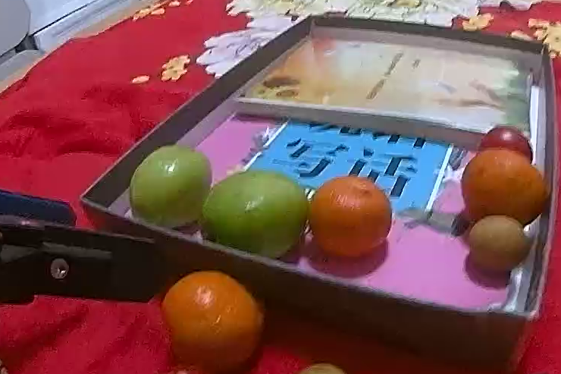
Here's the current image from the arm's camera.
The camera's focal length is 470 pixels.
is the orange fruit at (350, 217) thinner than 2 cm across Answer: No.
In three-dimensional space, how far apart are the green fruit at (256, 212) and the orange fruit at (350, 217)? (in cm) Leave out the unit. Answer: 4.0
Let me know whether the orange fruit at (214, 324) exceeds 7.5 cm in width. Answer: No.
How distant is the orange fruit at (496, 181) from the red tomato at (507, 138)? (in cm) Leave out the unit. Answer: 5.8
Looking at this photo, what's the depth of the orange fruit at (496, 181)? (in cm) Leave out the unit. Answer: 20.1
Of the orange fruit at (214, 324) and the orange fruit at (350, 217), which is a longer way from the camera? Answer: orange fruit at (350, 217)
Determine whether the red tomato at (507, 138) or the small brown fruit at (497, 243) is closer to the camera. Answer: small brown fruit
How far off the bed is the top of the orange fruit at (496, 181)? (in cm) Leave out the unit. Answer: 3.4
